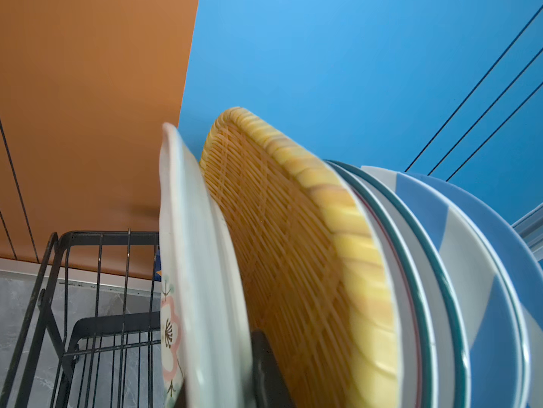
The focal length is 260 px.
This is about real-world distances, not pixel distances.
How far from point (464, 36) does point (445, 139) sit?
120 mm

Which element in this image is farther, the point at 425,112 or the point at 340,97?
the point at 425,112

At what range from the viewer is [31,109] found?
0.26 metres

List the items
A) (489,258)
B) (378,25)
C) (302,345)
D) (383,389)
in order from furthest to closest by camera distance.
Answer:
(378,25), (489,258), (302,345), (383,389)

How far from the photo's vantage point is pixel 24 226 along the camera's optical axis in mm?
356

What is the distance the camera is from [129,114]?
0.28 meters

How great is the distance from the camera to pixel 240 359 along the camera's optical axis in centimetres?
7.4

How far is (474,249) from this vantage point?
0.504ft

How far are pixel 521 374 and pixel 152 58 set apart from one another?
33.7 cm

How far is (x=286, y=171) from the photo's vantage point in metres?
0.10

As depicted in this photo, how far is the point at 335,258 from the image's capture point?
76mm

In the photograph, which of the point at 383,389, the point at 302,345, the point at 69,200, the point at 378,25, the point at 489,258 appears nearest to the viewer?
the point at 383,389

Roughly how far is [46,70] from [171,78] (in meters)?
0.13

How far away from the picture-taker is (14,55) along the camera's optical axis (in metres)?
0.22

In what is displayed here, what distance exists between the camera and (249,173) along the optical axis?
0.447ft

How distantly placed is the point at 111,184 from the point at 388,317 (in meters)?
0.37

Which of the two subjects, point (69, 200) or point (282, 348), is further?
point (69, 200)

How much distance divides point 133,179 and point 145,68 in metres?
0.14

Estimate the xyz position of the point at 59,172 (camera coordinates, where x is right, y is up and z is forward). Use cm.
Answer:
(-28.8, 4.0, 30.9)

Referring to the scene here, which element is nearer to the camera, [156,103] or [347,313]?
[347,313]

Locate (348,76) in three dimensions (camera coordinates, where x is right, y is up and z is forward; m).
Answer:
(0.082, 0.132, 0.298)

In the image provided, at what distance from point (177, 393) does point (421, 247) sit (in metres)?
0.12

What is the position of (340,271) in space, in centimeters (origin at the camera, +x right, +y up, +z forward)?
(1.8, -1.7, 7.4)
